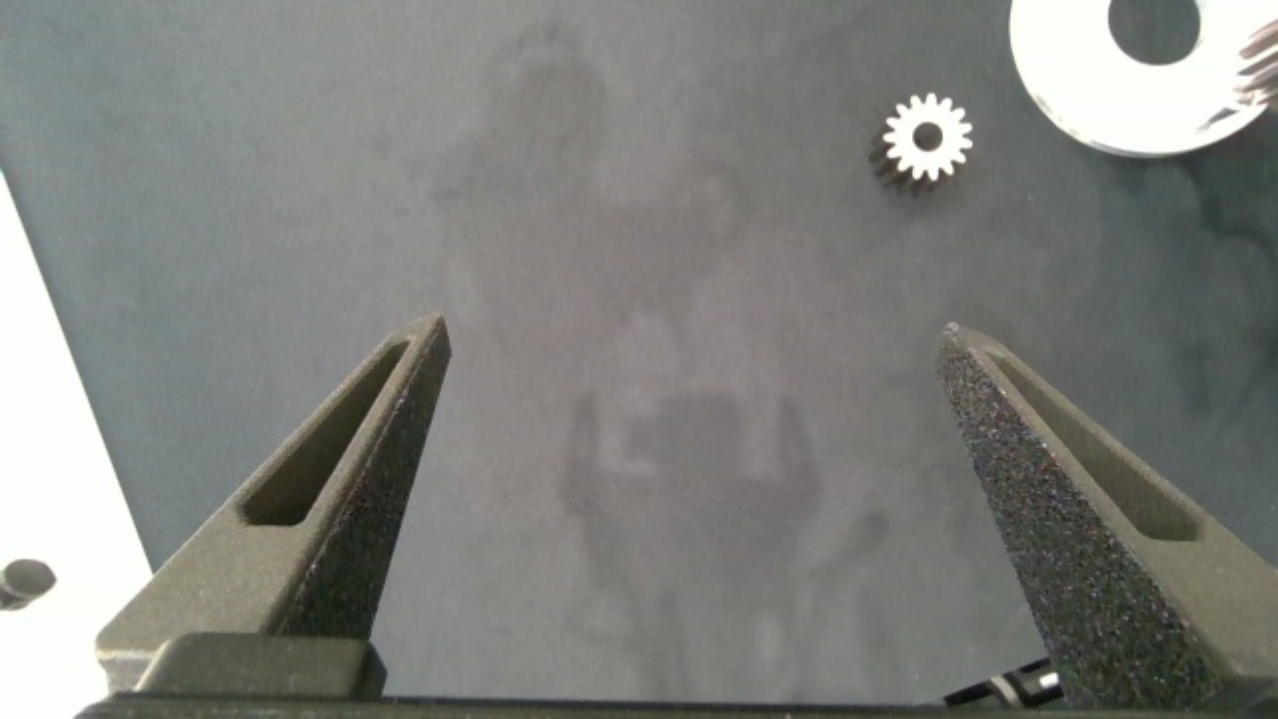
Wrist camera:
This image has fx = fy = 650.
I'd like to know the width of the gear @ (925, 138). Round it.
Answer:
4 centimeters
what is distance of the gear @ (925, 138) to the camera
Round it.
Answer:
33 centimeters
